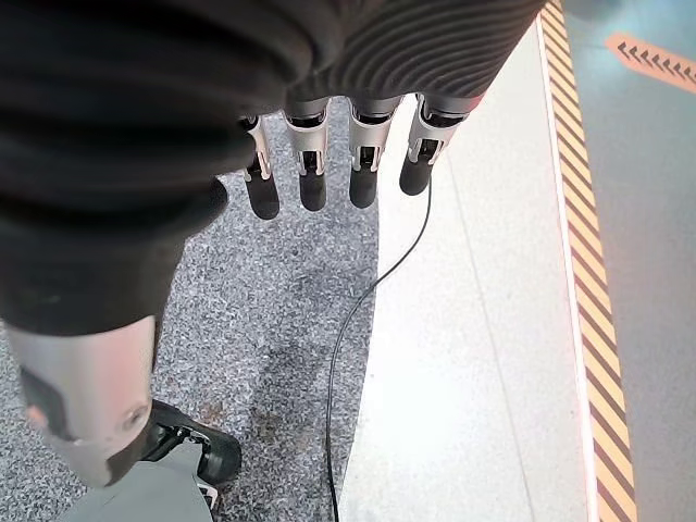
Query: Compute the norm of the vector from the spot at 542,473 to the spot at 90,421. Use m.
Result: 0.685 m
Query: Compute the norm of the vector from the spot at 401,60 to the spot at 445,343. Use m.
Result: 0.583 m
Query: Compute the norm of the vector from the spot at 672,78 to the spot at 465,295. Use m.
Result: 1.102 m
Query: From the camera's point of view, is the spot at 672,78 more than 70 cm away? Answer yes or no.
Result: Yes
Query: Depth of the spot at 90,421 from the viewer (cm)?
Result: 7.8 cm
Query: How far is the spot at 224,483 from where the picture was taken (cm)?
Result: 46.6 cm
